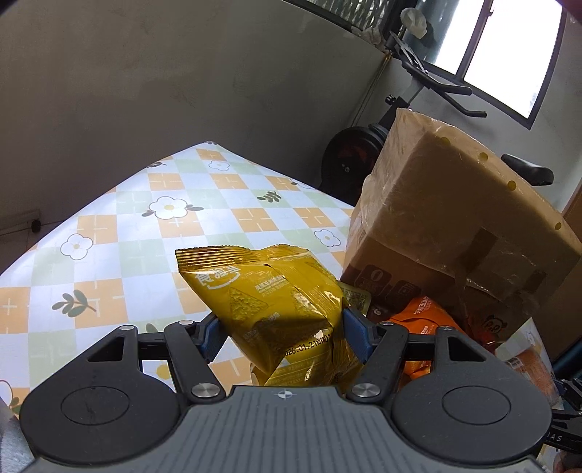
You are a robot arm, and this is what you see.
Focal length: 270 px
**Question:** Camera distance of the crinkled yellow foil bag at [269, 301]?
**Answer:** Around 113 mm.

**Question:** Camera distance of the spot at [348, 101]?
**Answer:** Around 1393 mm.

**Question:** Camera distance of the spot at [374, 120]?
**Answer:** Around 1444 mm.

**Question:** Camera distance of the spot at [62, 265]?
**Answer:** Around 213 mm.

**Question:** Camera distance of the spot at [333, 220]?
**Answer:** Around 455 mm.

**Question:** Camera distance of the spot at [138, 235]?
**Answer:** Around 287 mm.

